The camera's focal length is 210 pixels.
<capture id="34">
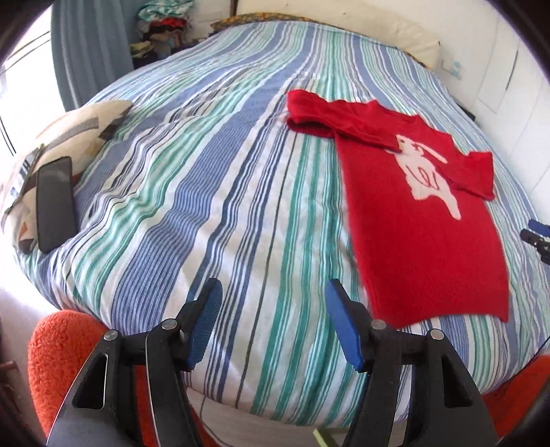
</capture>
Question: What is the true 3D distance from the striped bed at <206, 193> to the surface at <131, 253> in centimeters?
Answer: 11.0

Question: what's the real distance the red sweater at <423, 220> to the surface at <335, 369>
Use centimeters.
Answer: 21.9

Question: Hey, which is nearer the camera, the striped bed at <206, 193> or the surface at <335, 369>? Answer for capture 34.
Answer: surface at <335, 369>

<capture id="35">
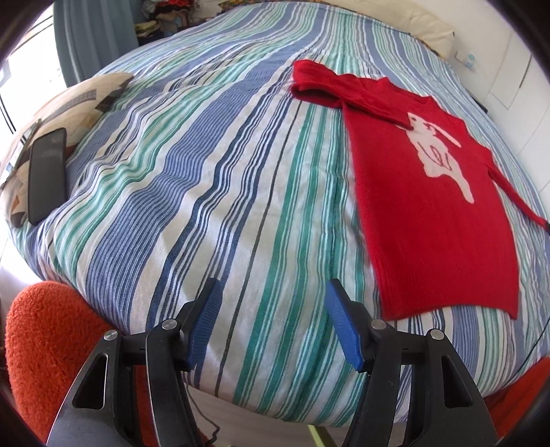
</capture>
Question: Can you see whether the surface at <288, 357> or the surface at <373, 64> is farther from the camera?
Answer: surface at <373, 64>

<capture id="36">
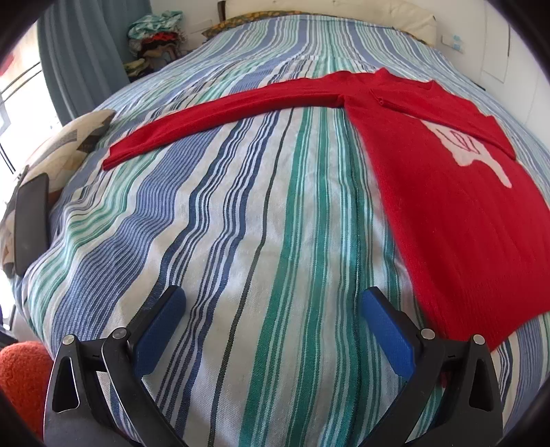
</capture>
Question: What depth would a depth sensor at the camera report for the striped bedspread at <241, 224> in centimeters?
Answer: 13.4

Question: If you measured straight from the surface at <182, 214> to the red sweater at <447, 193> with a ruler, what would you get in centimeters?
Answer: 21.0

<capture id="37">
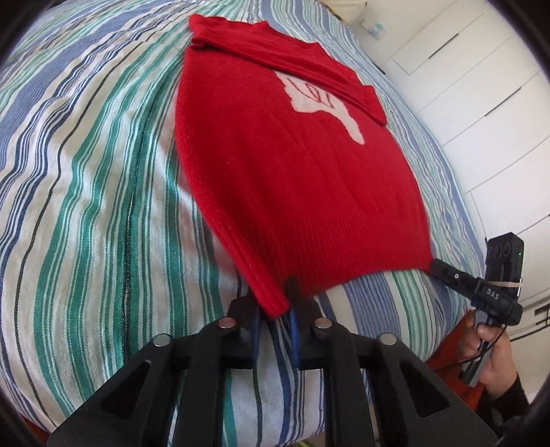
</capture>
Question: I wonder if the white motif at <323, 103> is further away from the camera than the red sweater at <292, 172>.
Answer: Yes.

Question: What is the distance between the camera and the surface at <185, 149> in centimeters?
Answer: 11.2

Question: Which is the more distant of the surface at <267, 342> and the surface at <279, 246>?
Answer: surface at <279, 246>

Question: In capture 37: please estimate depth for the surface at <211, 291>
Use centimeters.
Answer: 9.6

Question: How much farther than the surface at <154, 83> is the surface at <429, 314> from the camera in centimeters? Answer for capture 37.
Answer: 5.5

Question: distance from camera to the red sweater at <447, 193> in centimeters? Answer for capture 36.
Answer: 12.8

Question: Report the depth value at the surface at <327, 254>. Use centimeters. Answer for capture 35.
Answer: 16.2

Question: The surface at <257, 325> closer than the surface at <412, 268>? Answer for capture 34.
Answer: Yes.

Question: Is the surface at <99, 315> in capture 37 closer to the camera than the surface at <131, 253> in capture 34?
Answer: Yes.

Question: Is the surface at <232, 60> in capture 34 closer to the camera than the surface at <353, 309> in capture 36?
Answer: No.

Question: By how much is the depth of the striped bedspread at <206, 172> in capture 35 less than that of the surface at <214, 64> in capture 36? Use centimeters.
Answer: 35.9

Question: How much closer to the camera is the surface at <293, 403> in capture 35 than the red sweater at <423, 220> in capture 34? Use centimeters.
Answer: 12.6

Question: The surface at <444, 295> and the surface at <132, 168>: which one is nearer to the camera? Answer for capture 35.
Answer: surface at <444, 295>

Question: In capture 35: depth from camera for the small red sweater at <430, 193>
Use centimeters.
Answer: 20.6

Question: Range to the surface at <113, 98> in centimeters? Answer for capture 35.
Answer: 28.1

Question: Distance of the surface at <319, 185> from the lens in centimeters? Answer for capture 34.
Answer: 25.3

